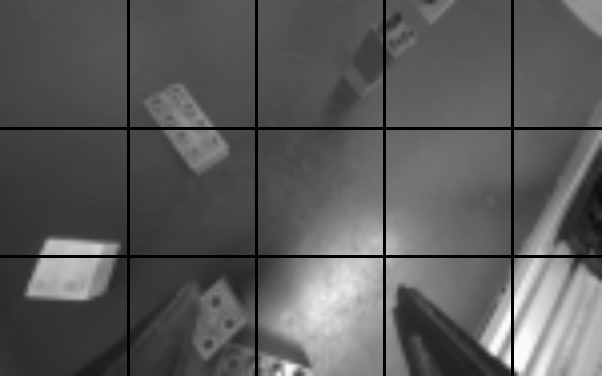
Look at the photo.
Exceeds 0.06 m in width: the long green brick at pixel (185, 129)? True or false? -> False.
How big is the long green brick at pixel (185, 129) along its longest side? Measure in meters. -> Approx. 0.066 m.
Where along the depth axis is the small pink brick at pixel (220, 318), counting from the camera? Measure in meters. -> Approx. 0.137 m.
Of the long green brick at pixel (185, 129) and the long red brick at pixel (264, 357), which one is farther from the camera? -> The long green brick.
